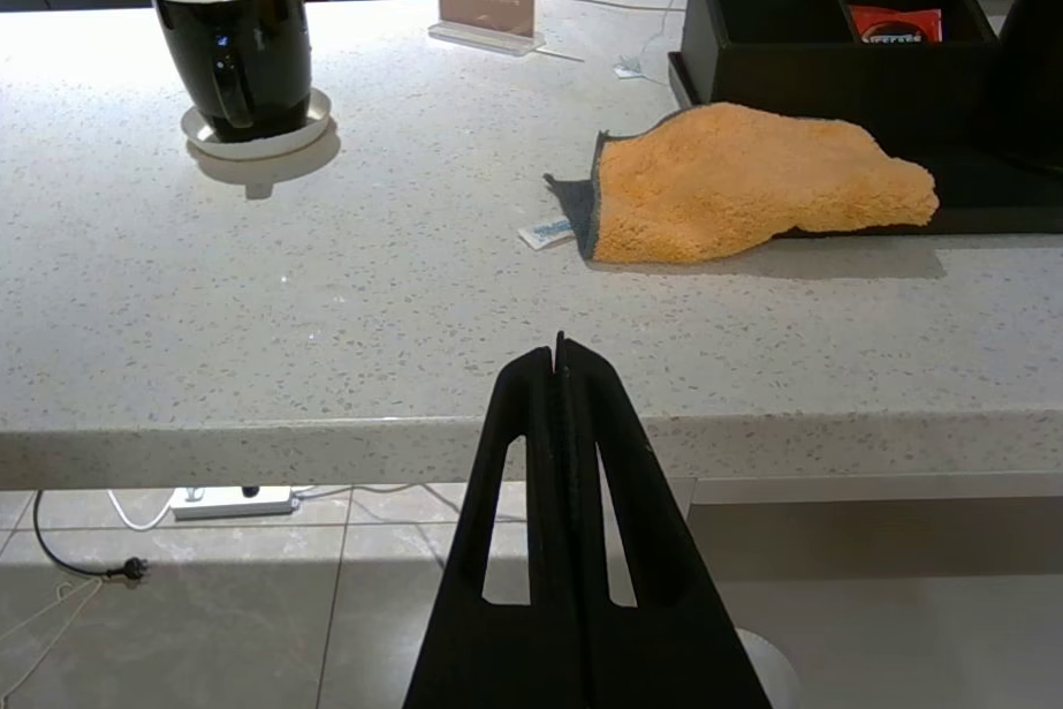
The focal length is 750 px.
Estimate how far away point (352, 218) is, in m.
0.43
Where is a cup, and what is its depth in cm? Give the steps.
Location: (238, 54)
Edge pixels: (174, 62), (308, 56)
Apparent size = √((308 - 174)² + (62 - 56)²) = 134 px
True size ≈ 8.2 cm
Depth = focal length × true size / apparent size = 750 × 8.2 / 134 = 45.9 cm
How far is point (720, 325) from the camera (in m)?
0.35
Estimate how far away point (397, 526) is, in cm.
131.6
